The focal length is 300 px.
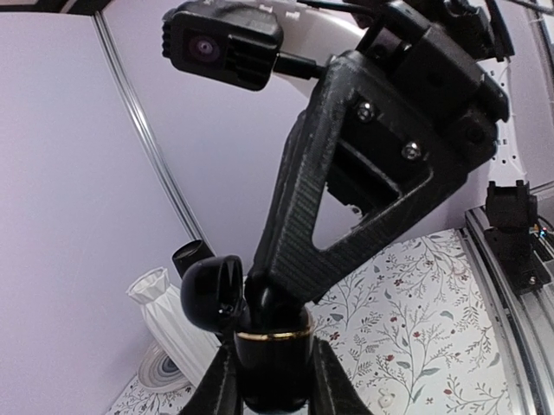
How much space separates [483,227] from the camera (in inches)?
20.45

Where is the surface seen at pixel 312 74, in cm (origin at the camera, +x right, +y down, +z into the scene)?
(1.7, -5.7, 12.1)

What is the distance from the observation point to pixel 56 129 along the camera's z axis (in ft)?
1.796

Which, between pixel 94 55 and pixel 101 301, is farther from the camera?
pixel 94 55

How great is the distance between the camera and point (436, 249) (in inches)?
21.58

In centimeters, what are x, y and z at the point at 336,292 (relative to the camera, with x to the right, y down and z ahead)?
(12.6, 18.2, 57.6)

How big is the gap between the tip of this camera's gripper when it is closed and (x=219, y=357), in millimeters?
26

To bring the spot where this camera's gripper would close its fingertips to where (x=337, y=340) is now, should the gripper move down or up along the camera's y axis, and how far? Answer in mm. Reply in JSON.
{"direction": "down", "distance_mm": 177}

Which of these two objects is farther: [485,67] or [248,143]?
[248,143]

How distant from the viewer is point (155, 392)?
472mm

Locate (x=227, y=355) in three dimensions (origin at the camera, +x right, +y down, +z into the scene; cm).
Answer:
(-1.4, 4.3, 7.6)

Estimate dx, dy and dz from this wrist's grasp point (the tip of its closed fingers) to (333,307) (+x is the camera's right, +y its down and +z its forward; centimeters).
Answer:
(11.3, 14.8, 44.4)

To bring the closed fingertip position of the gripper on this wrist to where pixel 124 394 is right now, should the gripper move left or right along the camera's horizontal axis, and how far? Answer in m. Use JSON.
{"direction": "left", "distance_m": 0.328}

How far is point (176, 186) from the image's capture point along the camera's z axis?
84.1 cm

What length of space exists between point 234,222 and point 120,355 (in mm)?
469

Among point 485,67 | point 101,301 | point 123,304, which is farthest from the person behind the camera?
point 123,304

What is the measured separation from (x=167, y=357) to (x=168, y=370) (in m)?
0.048

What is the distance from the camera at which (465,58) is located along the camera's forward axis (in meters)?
0.083

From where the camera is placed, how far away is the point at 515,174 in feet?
1.090

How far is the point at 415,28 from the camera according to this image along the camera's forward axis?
0.272 feet

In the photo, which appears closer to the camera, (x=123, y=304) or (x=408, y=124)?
(x=408, y=124)

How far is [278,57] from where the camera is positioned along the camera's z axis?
0.117 m

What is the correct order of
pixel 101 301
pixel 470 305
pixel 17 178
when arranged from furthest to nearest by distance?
pixel 101 301, pixel 17 178, pixel 470 305

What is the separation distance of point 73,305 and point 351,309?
1.843 feet

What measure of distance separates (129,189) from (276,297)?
748mm

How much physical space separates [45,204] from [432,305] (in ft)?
2.515

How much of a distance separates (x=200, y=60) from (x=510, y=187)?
17.58 inches
